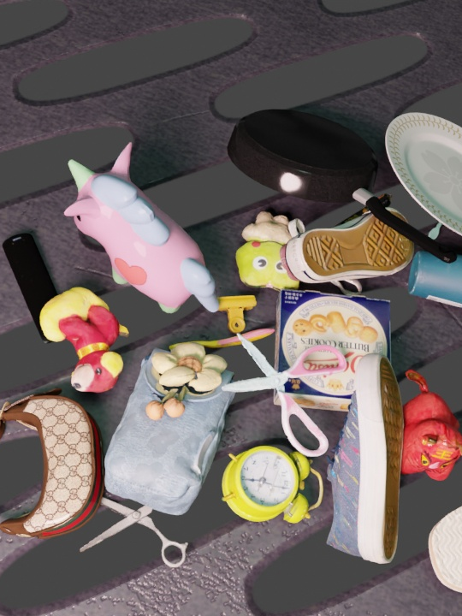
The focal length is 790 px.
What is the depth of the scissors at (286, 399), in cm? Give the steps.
Opposite edges: (237, 336), (347, 362)
Physical size across the view ~ 13.0 cm
Size in the image = sqrt((347 - 237)**2 + (362 - 336)**2) = 113 px
Depth = focal length * physical size / size in the image = 790 * 13.0 / 113 = 90.9 cm
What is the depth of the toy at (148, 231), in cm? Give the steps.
Opposite edges: (73, 160), (173, 312)
Physical size across the view ~ 21.9 cm
Size in the image = sqrt((173 - 73)**2 + (312 - 160)**2) = 182 px
Depth = focal length * physical size / size in the image = 790 * 21.9 / 182 = 95.1 cm
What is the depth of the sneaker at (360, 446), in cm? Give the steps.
Opposite edges: (372, 353), (361, 558)
Physical size across the view ~ 23.8 cm
Size in the image = sqrt((372 - 361)**2 + (558 - 353)**2) = 205 px
Depth = focal length * physical size / size in the image = 790 * 23.8 / 205 = 91.7 cm
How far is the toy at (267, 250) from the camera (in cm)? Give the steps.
Opposite edges: (267, 211), (267, 288)
Physical size across the view ~ 10.1 cm
Size in the image = 288 - 211 = 77 px
Depth = focal length * physical size / size in the image = 790 * 10.1 / 77 = 103.6 cm
